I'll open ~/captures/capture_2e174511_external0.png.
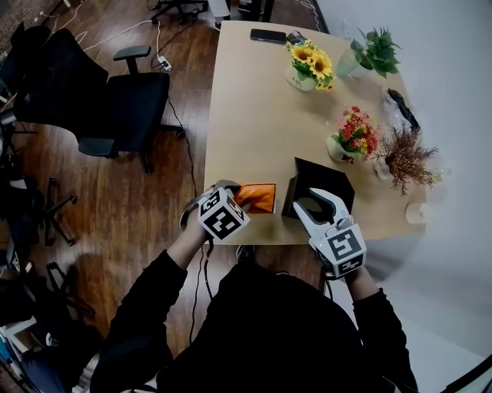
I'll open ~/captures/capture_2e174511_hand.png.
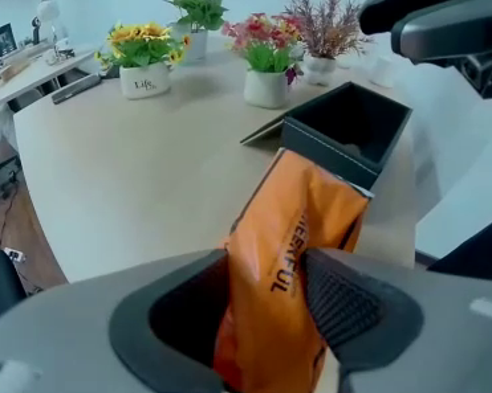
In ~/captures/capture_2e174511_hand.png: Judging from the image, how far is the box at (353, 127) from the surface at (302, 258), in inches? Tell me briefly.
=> Approximately 13.1 in.
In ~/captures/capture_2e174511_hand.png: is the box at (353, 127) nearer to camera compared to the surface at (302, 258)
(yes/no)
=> no
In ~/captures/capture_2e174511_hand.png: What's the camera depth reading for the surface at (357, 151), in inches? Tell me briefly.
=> 12.7 in.
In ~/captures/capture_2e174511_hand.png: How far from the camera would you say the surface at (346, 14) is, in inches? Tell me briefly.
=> It's about 12.7 in away.
